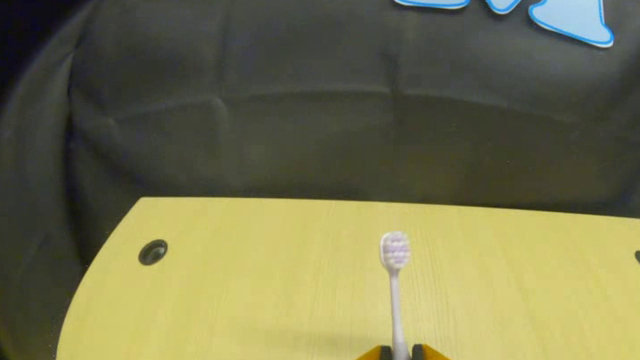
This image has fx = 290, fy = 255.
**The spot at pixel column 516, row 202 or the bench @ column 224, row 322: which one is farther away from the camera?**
The spot at pixel column 516, row 202.

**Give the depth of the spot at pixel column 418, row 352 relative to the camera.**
115 mm.

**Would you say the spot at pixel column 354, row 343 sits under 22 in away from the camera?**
Yes.

